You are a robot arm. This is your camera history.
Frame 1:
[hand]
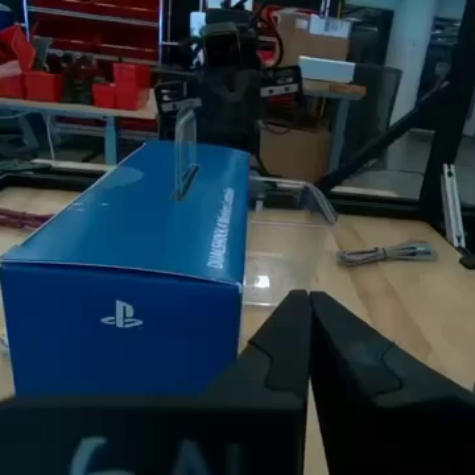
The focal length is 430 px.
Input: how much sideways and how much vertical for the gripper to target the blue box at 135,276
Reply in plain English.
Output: You point straight at the blue box at 135,276 after moving 4.8 cm left and 0.7 cm up.
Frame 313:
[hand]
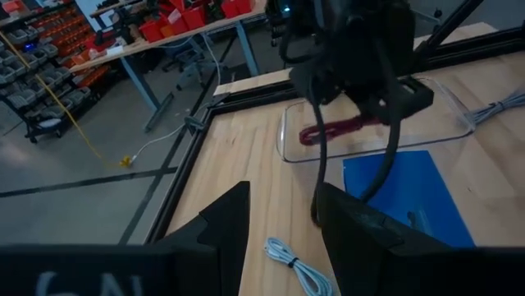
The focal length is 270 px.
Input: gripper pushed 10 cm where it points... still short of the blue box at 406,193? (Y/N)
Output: N
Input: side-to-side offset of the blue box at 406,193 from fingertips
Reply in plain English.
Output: Centering the tool tip on the blue box at 406,193 calls for a sideways translation of 8.7 cm right.
